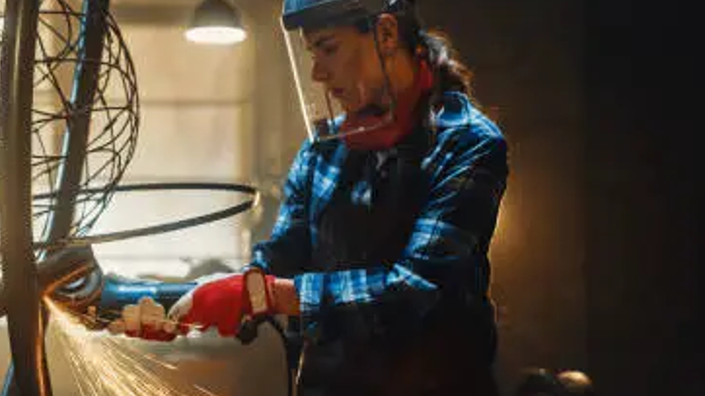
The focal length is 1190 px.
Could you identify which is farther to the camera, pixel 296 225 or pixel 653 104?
pixel 653 104

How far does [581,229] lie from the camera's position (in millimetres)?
4263

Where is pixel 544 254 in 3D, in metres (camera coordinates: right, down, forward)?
(0.68, 0.20, 4.24)

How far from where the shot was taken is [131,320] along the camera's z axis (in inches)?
62.7

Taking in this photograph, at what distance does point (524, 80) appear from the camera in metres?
4.22

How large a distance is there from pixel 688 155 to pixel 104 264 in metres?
2.12

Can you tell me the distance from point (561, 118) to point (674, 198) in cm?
52

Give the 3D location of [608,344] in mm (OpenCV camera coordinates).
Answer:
(921, 525, 4277)

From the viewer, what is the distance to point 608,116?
428 cm

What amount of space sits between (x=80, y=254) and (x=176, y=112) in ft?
9.90

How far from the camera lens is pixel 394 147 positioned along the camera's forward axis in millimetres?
1818

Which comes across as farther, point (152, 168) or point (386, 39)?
point (152, 168)

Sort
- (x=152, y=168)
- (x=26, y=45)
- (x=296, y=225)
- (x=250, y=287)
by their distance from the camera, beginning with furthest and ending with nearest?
(x=152, y=168) > (x=296, y=225) > (x=250, y=287) > (x=26, y=45)

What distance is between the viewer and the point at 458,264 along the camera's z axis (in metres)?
1.67

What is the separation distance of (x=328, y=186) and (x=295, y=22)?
10.4 inches

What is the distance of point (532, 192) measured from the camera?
4240 millimetres

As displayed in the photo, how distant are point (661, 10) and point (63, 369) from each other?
8.05 feet

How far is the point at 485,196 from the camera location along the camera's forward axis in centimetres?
171

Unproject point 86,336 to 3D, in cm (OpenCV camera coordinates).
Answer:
(-36, 18, 159)

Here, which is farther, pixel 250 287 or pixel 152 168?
pixel 152 168

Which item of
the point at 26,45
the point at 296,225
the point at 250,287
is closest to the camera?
the point at 26,45

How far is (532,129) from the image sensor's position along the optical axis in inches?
166

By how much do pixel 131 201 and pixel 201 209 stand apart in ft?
0.80
